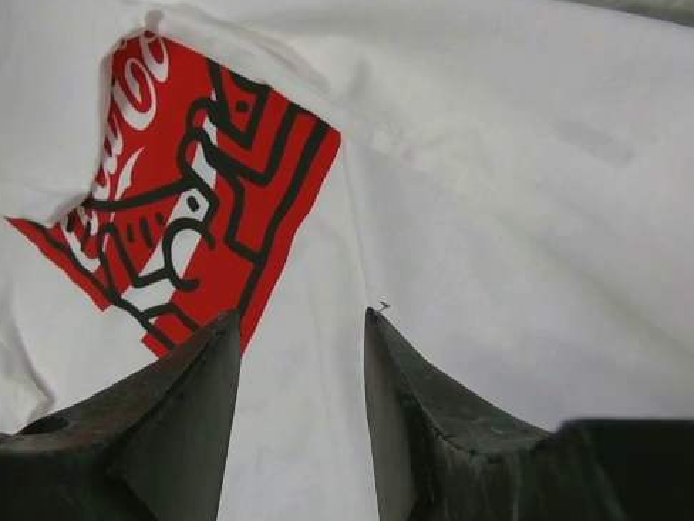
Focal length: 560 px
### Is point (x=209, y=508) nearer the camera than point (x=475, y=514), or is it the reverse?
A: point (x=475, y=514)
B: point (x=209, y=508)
A

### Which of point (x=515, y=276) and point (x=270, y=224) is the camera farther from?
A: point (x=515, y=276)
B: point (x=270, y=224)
B

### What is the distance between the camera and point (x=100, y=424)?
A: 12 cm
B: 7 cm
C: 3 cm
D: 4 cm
B

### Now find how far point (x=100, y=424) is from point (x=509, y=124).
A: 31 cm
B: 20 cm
B

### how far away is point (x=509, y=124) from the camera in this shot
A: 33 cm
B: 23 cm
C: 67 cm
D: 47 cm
B

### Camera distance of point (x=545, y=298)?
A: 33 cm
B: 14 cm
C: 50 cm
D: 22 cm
D

